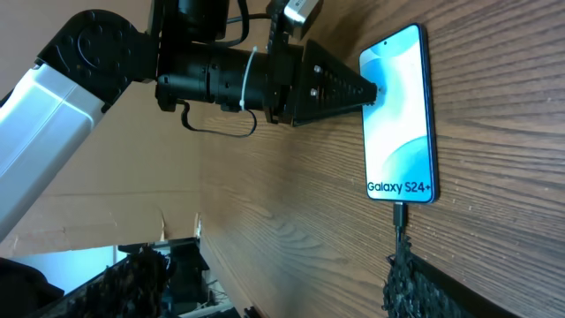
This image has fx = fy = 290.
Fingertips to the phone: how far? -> 21.0 cm
